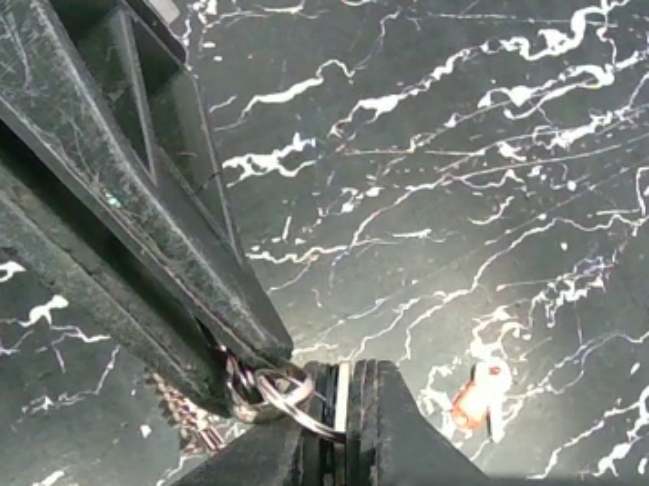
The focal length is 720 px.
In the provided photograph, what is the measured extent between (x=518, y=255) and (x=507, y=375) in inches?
3.45

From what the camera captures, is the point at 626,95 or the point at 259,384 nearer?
the point at 259,384

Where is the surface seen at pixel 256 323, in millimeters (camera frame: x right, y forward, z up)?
(-11, 121, -14)

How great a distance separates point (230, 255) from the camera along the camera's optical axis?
0.133 m

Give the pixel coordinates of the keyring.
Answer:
[265,390]

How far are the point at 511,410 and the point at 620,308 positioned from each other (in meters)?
0.116

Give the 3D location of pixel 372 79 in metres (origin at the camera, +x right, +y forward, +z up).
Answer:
(0.036, 0.530, 0.119)

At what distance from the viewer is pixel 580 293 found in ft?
1.662

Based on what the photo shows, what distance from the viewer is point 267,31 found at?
529mm

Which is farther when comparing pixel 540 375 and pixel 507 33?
pixel 507 33

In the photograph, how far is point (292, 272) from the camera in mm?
482

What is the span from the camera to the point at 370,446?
93 millimetres

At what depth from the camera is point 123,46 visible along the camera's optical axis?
0.146 metres

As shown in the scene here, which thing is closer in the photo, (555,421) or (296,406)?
(296,406)

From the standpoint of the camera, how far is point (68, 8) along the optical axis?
0.144 meters

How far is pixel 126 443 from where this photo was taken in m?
0.439

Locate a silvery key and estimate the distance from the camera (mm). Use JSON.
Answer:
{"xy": [484, 394], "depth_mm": 476}

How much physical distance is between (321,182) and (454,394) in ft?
0.561

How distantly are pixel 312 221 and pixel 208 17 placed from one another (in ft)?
0.542
